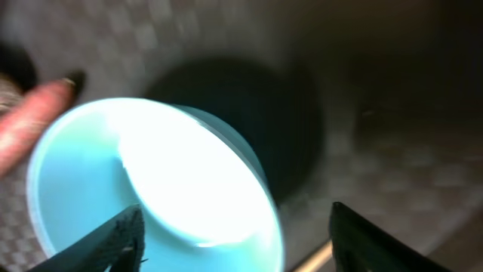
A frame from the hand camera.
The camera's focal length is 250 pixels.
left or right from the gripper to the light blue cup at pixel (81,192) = left
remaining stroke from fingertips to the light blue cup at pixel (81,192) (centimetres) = 3.8
